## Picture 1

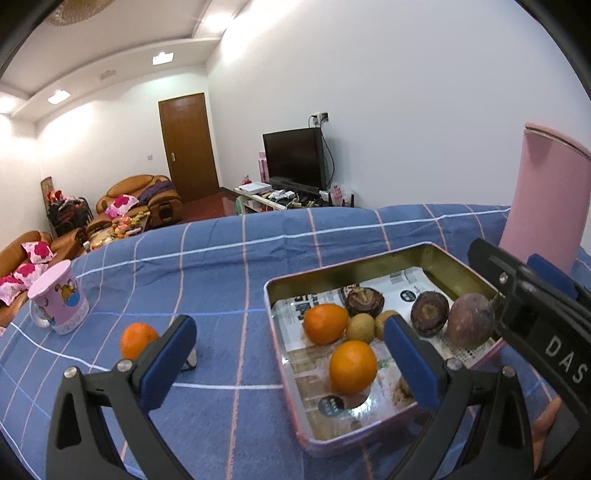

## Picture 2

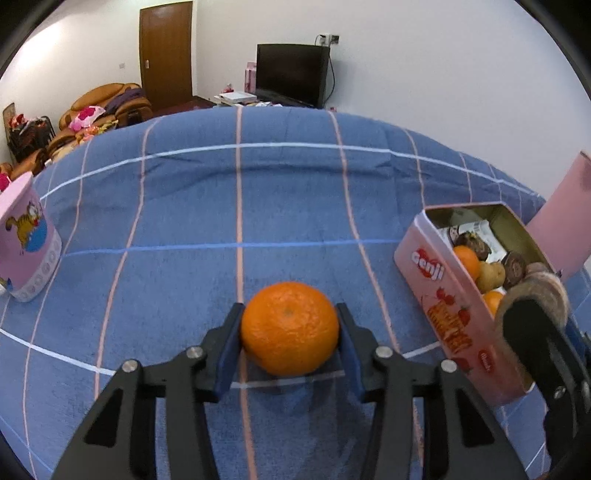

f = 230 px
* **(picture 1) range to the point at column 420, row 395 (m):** 0.06
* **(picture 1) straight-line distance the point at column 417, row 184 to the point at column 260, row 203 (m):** 1.34
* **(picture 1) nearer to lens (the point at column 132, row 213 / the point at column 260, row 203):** point at column 260, row 203
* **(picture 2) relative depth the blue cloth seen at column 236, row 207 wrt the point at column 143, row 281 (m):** 0.04
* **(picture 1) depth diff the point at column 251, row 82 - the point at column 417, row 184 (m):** 1.01
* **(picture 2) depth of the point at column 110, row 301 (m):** 0.11
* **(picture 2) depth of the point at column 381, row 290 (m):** 0.14
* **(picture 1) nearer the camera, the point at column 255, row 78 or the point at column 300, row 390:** point at column 300, row 390
